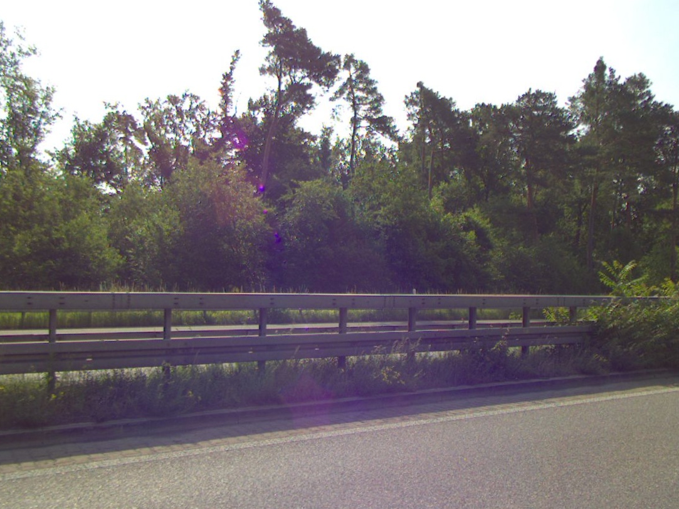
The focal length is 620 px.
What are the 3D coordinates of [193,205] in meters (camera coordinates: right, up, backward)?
(-8.82, 2.79, -36.59)

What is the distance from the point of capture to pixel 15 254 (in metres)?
28.3

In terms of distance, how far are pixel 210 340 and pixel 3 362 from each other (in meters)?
2.30

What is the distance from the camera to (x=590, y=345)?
11258mm

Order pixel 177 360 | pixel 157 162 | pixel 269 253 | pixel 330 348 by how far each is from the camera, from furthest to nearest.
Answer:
pixel 157 162 → pixel 269 253 → pixel 330 348 → pixel 177 360

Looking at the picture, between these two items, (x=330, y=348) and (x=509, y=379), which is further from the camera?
(x=509, y=379)

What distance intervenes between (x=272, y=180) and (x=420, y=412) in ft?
128

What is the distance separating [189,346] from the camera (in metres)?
7.32

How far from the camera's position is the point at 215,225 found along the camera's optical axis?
113ft

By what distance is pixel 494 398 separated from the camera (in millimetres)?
8256

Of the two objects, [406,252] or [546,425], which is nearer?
[546,425]

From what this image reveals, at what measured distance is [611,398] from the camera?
8.59 metres

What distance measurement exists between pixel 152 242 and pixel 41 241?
5427 millimetres

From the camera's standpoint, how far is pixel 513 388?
9108 mm

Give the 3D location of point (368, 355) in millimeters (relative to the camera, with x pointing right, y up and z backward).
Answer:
(395, -1383, -8783)

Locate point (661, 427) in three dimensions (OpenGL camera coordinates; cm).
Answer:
(346, -180, -688)

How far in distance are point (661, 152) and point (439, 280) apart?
2947 cm

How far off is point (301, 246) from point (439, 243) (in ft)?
37.7

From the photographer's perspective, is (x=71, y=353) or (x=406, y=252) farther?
(x=406, y=252)

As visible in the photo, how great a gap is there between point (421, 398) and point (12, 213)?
98.2 feet

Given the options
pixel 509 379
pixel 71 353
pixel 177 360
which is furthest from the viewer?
pixel 509 379

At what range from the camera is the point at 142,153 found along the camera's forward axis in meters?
57.0

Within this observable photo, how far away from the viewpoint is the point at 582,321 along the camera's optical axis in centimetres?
1242
